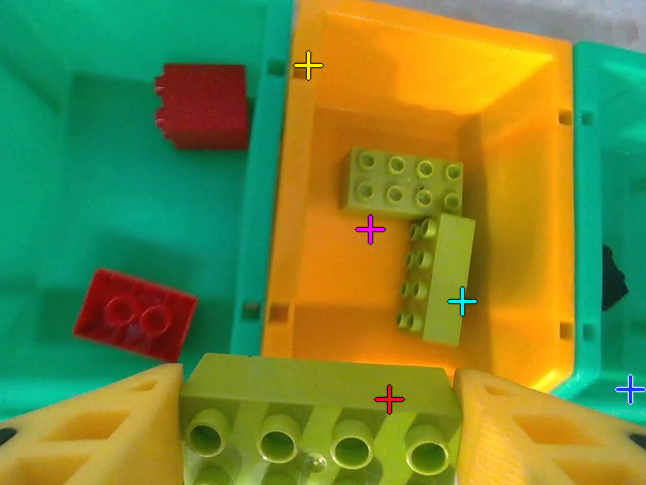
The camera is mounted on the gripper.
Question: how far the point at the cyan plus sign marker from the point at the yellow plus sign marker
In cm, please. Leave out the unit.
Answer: 13.1

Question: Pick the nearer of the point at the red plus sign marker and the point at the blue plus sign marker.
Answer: point at the red plus sign marker

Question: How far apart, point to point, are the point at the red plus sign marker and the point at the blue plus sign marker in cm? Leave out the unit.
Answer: 21.6

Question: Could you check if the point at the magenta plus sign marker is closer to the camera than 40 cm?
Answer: yes

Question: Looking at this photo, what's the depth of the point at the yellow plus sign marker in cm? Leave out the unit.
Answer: 14.7

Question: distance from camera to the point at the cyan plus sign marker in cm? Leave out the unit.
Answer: 19.6

